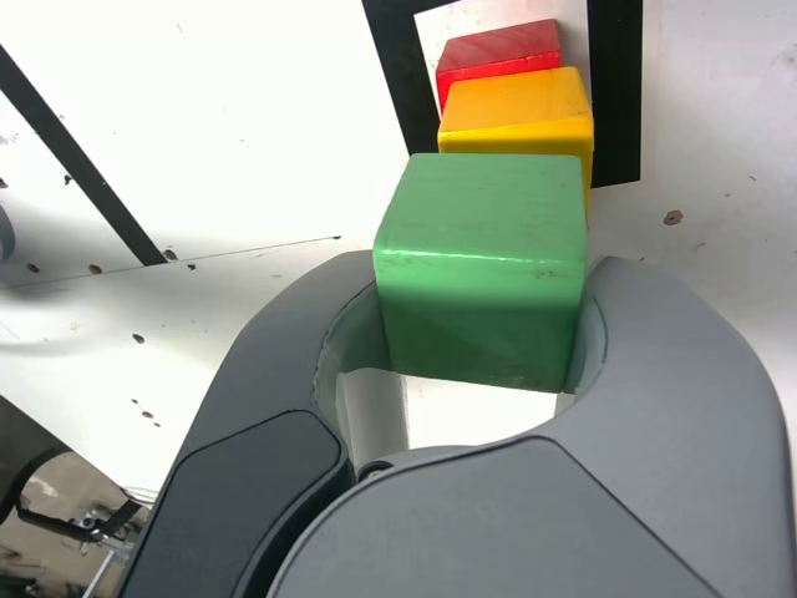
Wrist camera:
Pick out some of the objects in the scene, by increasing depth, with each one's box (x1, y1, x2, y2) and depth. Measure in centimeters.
yellow cube block: [438, 67, 594, 207], 13.0 cm
red cube block: [436, 20, 560, 112], 16.0 cm

